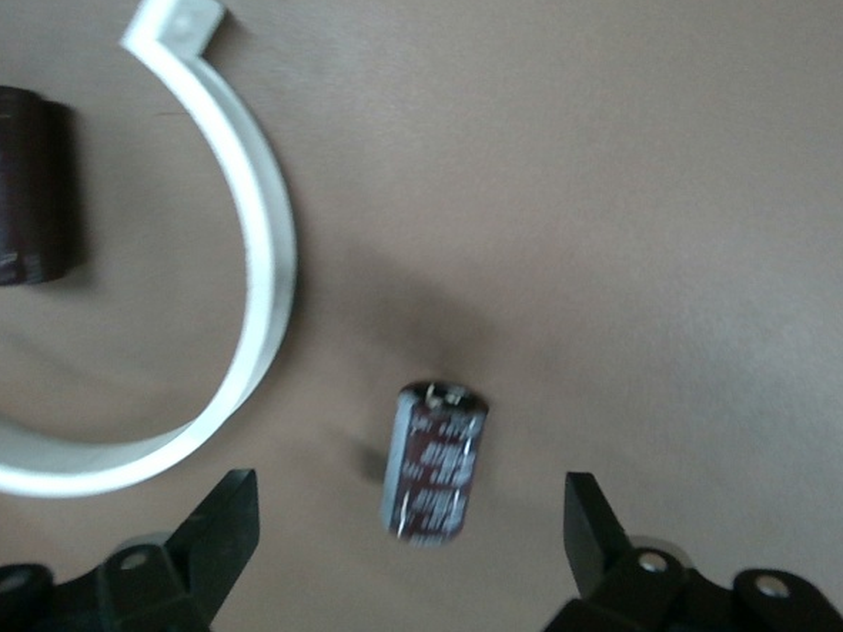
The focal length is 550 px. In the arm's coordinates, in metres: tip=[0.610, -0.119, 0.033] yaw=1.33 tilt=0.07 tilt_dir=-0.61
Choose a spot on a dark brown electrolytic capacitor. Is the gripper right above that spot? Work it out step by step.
Dark brown electrolytic capacitor: at (23, 243)
Spot straight below the gripper: (414, 482)
Offset right in the picture ≈ -0.124 m
Offset up in the picture ≈ 0.080 m
Picture right, in the arm's axes = (cos(yaw), sin(yaw)) = (cos(1.33), sin(1.33)) = (0.238, 0.971)
Picture up, in the arm's axes = (-sin(yaw), cos(yaw)) = (-0.971, 0.238)
Move = offset right × picture right + offset up × picture up = -0.124 × (0.238, 0.971) + 0.080 × (-0.971, 0.238) = (-0.107, -0.101) m
New position = tip + move = (0.610, -0.119) + (-0.107, -0.101) = (0.503, -0.220) m
Length of the move = √((-0.107)² + (-0.101)²) = 0.147 m
Lined up (within 0.02 m)? 0.147 ≥ 0.02, so no
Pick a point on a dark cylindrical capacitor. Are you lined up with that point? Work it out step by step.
Dark cylindrical capacitor: at (442, 417)
Spot straight below the gripper: (414, 482)
Offset right in the picture ≈ 0.010 m
Offset up in the picture ≈ 0.022 m
Picture right, in the arm's axes = (cos(yaw), sin(yaw)) = (cos(1.33), sin(1.33)) = (0.238, 0.971)
Picture up, in the arm's axes = (-sin(yaw), cos(yaw)) = (-0.971, 0.238)
Move = offset right × picture right + offset up × picture up = 0.010 × (0.238, 0.971) + 0.022 × (-0.971, 0.238) = (-0.019, 0.015) m
New position = tip + move = (0.610, -0.119) + (-0.019, 0.015) = (0.591, -0.104) m
Length of the move = √((-0.019)² + 0.015²) = 0.024 m
Lined up (within 0.02 m)? 0.024 ≥ 0.02, so no
